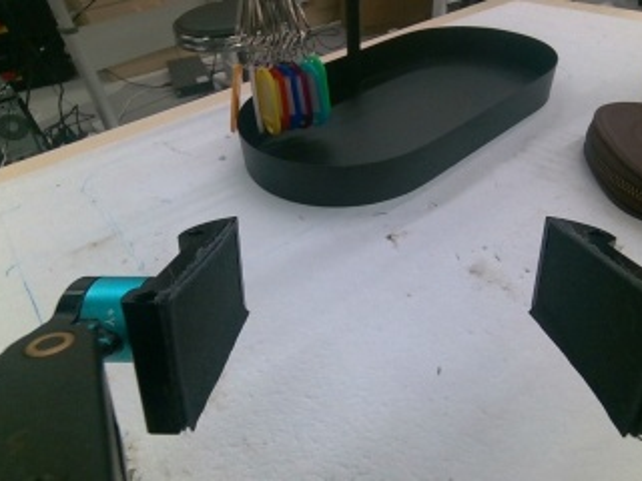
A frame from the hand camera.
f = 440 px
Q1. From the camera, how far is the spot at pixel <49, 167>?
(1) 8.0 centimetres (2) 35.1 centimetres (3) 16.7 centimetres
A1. 2

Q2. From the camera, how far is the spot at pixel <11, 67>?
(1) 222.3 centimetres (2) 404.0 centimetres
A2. 1

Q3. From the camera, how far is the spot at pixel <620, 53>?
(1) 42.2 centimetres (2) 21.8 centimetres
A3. 1

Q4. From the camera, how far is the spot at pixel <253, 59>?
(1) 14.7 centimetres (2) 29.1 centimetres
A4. 2

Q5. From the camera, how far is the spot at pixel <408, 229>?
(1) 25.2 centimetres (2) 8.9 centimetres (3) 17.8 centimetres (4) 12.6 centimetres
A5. 1

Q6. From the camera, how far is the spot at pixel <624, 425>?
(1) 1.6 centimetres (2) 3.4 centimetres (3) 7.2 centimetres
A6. 3

